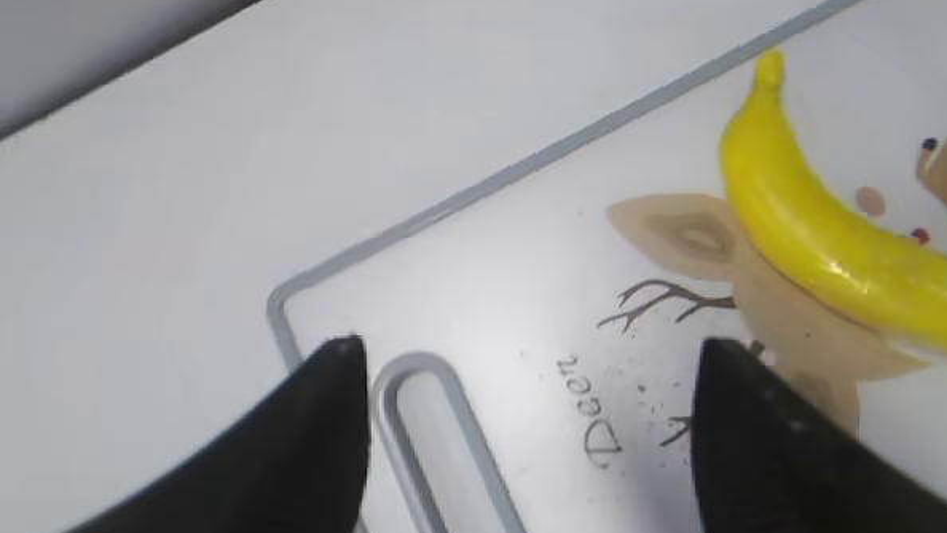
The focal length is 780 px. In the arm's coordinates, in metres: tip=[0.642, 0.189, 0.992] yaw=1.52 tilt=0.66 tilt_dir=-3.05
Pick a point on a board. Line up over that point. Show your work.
Board: at (526, 307)
Where the gripper would land: (577, 418)
Offset right in the image ≈ -0.022 m
Offset up in the image ≈ 0.047 m
Image right, in the arm's axes = (cos(yaw), sin(yaw)) = (cos(1.52), sin(1.52)) = (0.051, 0.999)
Image up, in the arm's axes = (-sin(yaw), cos(yaw)) = (-0.999, 0.051)
Move = offset right · image right + offset up · image up = -0.022 · (0.051, 0.999) + 0.047 · (-0.999, 0.051) = (-0.048, -0.020) m
Goal = tip + move = (0.642, 0.189) + (-0.048, -0.020) = (0.594, 0.169) m
Distance to move = √((-0.048)² + (-0.020)²) = 0.052 m
Lined up before moving (within 0.02 m)? 0.052 ≥ 0.02, so no
